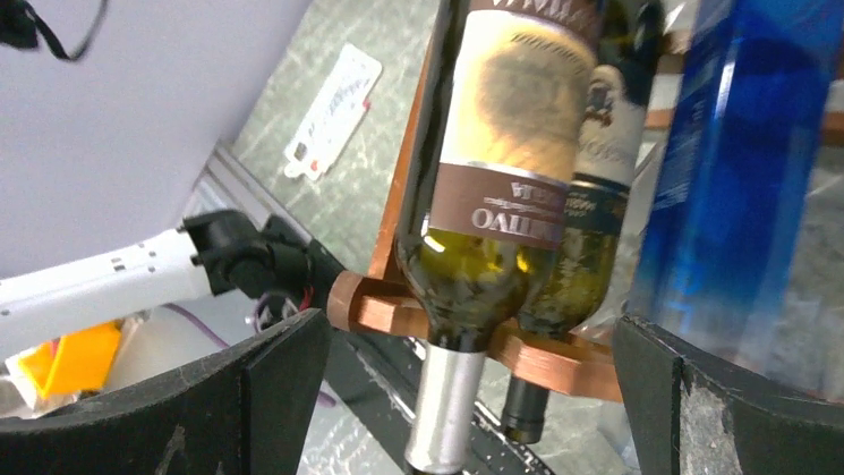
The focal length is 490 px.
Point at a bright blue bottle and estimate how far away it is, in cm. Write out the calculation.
Pixel: (768, 33)
Opposite edges: (667, 146), (807, 180)
Size in pixels = √((807 − 667)² + (180 − 146)²) = 144 px
Physical size ≈ 7.2 cm
Depth = focal length × physical size / size in pixels = 490 × 7.2 / 144 = 24.5 cm
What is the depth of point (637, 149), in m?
0.300
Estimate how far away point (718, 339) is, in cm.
23.7
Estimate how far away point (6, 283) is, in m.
0.416
